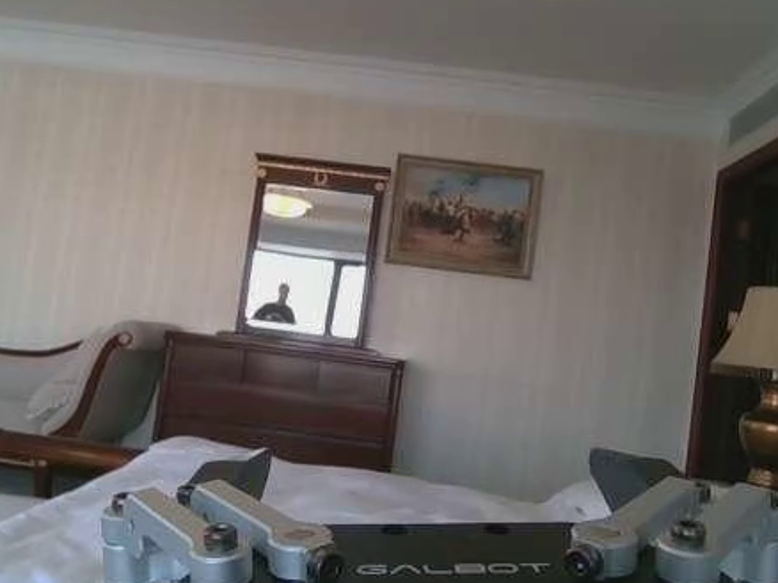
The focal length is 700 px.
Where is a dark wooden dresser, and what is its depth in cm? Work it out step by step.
Position in the image: (317, 404)
Opposite edges: (162, 384), (396, 414)
Size in pixels = sqrt((396 - 162)^2 + (414 - 384)^2) = 236 px
Actual size: about 111.0 cm
Depth = focal length * actual size / size in pixels = 700 * 111.0 / 236 = 329.2 cm
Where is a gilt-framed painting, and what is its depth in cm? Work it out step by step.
Position in the image: (464, 217)
Opposite edges: (393, 208), (534, 224)
Size in pixels = sqrt((534 - 393)^2 + (224 - 208)^2) = 142 px
Actual size: about 76.3 cm
Depth = focal length * actual size / size in pixels = 700 * 76.3 / 142 = 376.1 cm
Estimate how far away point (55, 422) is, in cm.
305.6
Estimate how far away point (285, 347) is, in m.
3.29
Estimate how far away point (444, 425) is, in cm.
370.7
